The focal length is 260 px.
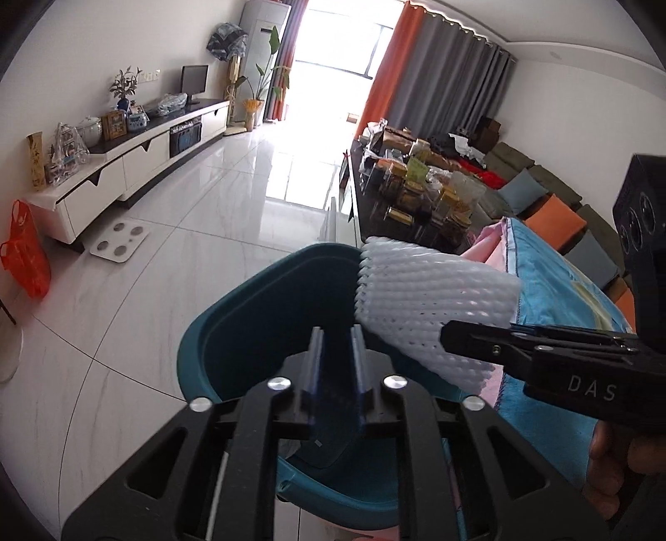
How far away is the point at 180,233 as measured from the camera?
1126mm

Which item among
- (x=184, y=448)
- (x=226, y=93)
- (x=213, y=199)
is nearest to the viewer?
(x=184, y=448)

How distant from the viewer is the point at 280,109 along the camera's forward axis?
3.032 metres

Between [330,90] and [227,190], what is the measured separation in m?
2.680

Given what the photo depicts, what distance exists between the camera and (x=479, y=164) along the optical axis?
242.9 centimetres

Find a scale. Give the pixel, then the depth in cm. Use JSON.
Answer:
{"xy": [119, 241], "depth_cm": 94.2}

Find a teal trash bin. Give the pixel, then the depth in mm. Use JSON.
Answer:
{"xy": [233, 325], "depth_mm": 179}

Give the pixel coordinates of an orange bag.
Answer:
(27,250)

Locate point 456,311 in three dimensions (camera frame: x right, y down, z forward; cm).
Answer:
(7.1, 2.4, 13.5)

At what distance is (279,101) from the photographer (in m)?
2.940

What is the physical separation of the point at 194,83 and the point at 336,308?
2693mm

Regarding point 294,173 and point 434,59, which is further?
point 434,59

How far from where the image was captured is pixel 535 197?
1.661 metres

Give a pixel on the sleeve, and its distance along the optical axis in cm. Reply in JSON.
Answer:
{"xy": [433, 308], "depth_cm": 14.6}

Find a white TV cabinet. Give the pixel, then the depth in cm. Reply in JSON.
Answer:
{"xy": [125, 167], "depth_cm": 98.6}

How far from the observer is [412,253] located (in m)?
0.167

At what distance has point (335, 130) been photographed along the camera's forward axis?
3.456 meters

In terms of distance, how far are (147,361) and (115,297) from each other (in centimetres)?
34.2

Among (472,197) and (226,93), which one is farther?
(226,93)

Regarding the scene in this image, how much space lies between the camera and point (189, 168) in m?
1.665

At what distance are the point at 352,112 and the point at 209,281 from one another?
11.322 feet

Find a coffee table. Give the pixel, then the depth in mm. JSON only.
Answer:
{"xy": [374, 220], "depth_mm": 884}

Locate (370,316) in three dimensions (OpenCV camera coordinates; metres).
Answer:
(0.025, 0.034, 0.179)
